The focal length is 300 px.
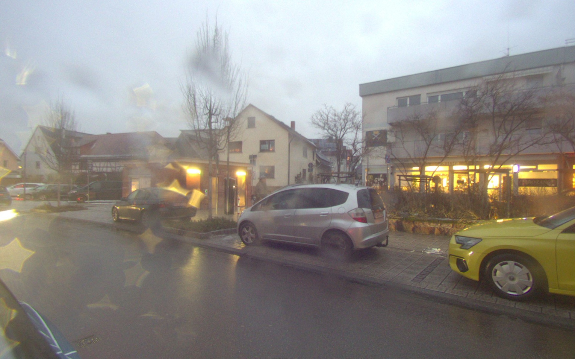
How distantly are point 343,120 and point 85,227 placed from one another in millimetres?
10750

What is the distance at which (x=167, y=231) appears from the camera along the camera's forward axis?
9.65 metres

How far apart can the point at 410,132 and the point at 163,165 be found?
62.7 feet

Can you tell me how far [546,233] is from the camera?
370cm

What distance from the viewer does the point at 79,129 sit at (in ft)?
61.0

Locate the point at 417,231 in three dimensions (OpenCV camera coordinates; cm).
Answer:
(395, 152, 880)

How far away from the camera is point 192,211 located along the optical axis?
10945 millimetres

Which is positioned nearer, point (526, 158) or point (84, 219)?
point (84, 219)

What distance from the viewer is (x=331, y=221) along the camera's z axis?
5.94m

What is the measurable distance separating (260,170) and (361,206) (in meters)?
26.4

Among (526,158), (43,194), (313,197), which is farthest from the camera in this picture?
(43,194)

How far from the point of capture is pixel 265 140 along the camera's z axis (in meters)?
31.3

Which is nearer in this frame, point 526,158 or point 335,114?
point 335,114

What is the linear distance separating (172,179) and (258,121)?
16.1 metres

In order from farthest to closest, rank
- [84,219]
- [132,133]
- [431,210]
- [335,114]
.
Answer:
[132,133]
[84,219]
[335,114]
[431,210]

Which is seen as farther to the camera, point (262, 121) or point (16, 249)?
point (262, 121)

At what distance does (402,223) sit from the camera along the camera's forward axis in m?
9.02

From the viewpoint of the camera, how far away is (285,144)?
30.5m

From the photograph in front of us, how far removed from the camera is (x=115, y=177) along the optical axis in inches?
1607

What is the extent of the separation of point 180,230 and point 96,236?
2521mm

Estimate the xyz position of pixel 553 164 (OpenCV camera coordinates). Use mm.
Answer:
(17539, -912, 19370)

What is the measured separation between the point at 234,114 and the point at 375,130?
1904 cm

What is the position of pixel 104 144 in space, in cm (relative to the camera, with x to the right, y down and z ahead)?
(-3209, -591, 5356)
